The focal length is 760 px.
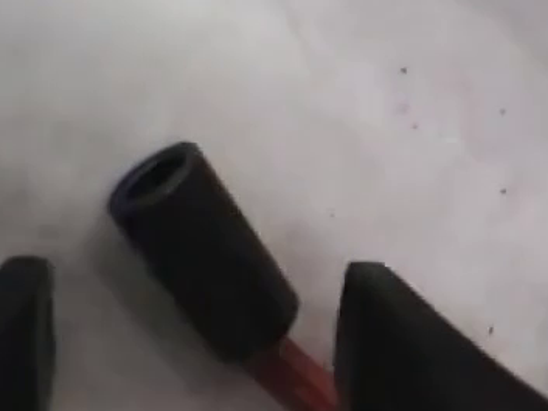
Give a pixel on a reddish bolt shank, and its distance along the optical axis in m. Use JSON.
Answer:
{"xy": [303, 377], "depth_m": 0.147}

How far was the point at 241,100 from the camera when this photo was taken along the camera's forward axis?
0.143m

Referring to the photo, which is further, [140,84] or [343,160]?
[343,160]

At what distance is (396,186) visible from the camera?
16.7 cm

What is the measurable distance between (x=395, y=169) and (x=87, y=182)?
0.069m

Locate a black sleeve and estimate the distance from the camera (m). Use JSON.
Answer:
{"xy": [202, 252], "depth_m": 0.119}

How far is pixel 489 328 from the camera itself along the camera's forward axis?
188 mm

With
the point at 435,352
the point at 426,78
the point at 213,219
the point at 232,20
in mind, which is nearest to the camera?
the point at 435,352

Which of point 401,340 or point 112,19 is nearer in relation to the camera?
point 401,340

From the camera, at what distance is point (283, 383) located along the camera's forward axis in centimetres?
14.5

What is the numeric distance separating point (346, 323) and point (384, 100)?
0.200 ft

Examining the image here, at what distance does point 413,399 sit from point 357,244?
73 mm

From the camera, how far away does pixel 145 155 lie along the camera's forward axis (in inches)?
5.27

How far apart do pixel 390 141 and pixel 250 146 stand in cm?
3.4

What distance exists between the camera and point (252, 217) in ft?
0.487

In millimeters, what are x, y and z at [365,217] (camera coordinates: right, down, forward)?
(19, 2, 164)

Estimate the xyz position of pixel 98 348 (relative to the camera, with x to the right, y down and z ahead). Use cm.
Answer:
(-3.0, 2.5, 13.4)

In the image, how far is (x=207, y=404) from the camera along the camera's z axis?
5.82 inches

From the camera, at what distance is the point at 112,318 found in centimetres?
13.5
